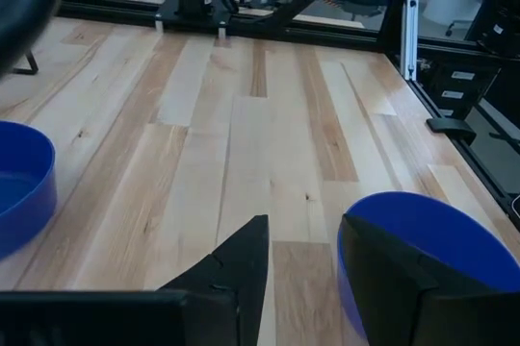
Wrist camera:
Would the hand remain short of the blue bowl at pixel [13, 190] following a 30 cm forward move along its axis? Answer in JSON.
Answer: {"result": false}
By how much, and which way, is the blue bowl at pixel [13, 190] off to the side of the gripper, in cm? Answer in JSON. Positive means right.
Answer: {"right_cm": -22.8}
